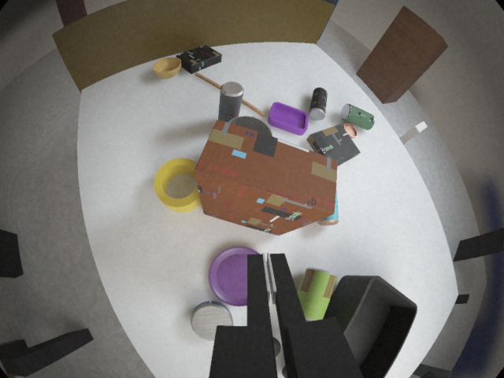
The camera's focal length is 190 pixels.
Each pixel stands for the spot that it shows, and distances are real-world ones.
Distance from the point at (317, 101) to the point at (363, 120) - 189 mm
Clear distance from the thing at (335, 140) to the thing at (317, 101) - 38 mm
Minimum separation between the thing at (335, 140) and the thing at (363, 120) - 50 mm
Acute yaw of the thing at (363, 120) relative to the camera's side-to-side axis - 7°
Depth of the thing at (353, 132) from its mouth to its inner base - 13 mm
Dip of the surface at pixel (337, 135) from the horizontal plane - 0°
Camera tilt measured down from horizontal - 67°
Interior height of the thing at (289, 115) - 14 mm
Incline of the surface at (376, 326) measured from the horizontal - 0°
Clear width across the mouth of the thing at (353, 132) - 56 mm
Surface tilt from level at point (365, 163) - 0°
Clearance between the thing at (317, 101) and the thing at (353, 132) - 84 mm
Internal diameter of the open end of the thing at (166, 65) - 96 mm
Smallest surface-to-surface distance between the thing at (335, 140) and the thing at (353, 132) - 15 mm
